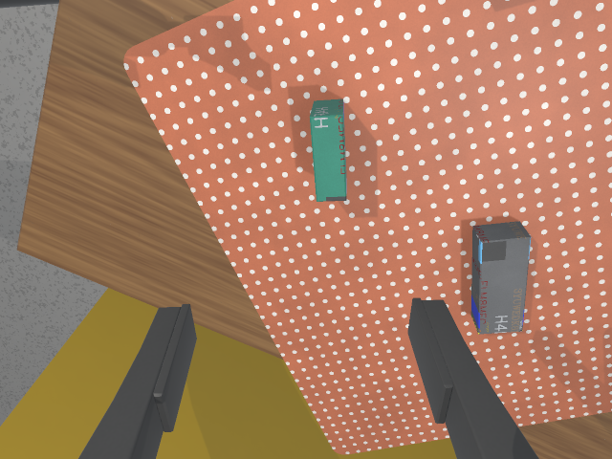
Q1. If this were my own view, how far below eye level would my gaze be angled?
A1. 60°

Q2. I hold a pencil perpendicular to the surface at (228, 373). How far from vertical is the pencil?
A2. 90°

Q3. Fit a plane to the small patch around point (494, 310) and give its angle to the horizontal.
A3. 0°

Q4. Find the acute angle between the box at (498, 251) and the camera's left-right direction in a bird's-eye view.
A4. 81°

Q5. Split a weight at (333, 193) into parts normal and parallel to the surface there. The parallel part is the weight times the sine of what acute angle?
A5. 0°

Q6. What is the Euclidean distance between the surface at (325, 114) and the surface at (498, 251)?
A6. 14.8 cm

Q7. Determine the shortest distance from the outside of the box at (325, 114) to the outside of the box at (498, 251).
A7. 9.6 cm

